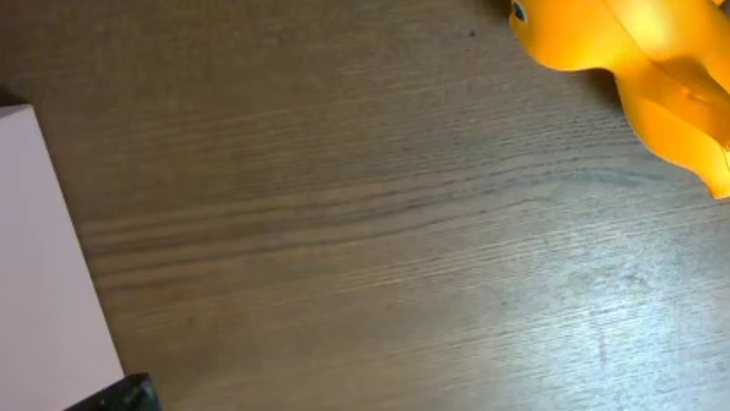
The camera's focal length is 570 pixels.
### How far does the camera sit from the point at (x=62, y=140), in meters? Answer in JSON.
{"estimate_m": 0.265}

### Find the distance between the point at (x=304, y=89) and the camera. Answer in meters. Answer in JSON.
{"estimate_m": 0.260}

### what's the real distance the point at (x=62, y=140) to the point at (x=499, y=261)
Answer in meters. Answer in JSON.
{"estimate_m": 0.211}

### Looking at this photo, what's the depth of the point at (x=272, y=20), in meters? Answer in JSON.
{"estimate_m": 0.249}

